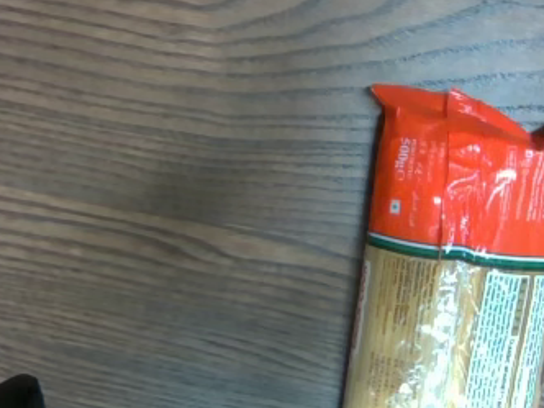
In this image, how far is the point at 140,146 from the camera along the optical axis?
9.89 inches

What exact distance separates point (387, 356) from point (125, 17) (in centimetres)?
18.8

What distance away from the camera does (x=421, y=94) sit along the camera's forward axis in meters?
0.228

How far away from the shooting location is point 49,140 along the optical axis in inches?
10.07

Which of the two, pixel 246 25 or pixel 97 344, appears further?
pixel 97 344

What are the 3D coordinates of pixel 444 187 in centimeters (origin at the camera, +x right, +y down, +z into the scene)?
(6.8, -0.6, 20.3)

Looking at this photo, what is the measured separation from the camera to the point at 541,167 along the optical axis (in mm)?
199

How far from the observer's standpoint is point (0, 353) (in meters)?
0.269

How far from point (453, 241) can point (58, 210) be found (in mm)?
180

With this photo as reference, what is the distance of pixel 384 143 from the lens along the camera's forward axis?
0.220 meters

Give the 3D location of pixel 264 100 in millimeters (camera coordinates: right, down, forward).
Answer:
(-3, -46, 243)

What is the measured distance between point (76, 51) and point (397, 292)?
0.179m

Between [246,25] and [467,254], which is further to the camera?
[246,25]

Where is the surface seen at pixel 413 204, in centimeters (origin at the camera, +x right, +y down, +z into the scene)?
(5.7, 0.0, 20.8)

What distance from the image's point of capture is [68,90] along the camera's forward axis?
0.253m

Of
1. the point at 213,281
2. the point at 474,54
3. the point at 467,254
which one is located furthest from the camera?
the point at 213,281

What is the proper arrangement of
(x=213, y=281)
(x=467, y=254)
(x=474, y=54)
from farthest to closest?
(x=213, y=281) → (x=474, y=54) → (x=467, y=254)

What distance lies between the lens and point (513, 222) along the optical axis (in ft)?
0.654

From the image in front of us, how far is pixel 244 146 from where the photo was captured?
246 millimetres

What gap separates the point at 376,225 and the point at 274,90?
0.076m

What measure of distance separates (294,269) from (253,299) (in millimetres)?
24

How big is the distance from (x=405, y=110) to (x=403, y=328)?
9.0 centimetres

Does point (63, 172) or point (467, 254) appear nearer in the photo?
point (467, 254)
